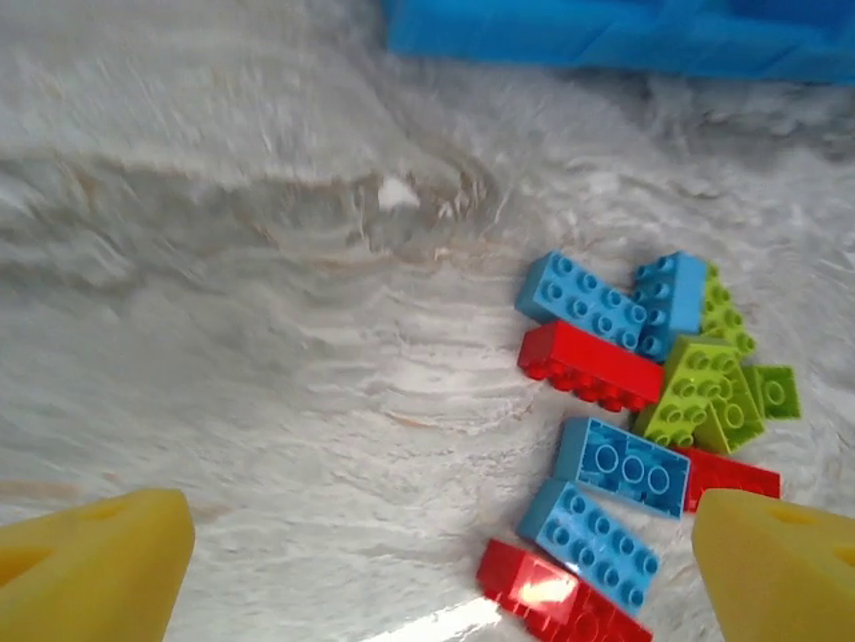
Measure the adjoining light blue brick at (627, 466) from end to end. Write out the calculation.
Physical span ≈ 6.7 cm
Endpoints: (561, 443), (686, 487)
Apparent span = √((686 - 561)² + (487 - 443)²) = 133 px
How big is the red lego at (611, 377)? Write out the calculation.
Physical span ≈ 7.1 cm
Endpoints: (524, 340), (659, 398)
Apparent span = √((659 - 524)² + (398 - 340)²) = 147 px
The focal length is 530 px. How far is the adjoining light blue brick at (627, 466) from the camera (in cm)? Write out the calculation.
Distance = focal length · physical span / apparent span = 530 · 6.7 / 133 = 26.7 cm
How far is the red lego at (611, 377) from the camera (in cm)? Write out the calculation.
Distance = focal length · physical span / apparent span = 530 · 7.1 / 147 = 25.6 cm
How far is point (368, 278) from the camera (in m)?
0.250
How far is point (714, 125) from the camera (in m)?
0.363
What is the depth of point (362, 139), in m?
0.264
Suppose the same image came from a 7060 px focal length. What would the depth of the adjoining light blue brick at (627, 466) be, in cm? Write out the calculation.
Distance = focal length · physical span / apparent span = 7060 · 6.7 / 133 = 355.7 cm
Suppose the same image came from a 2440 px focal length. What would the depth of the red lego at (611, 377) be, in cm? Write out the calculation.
Distance = focal length · physical span / apparent span = 2440 · 7.1 / 147 = 117.9 cm
